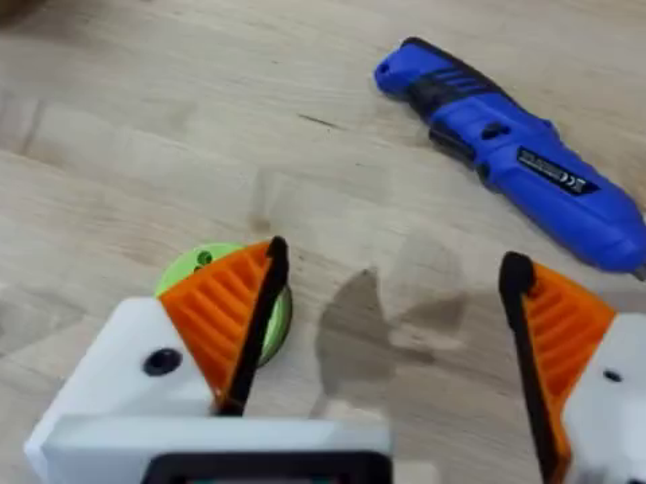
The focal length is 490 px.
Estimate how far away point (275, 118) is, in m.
0.356
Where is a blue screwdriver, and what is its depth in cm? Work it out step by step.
Location: (509, 145)
Edge pixels: (509, 198), (559, 135)
Size in pixels = sqrt((559 - 509)^2 + (198 - 135)^2) = 80 px
Real size: about 4.9 cm
Depth = focal length * real size / size in pixels = 490 * 4.9 / 80 = 30.0 cm
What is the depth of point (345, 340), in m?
0.324
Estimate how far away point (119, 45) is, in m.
0.381
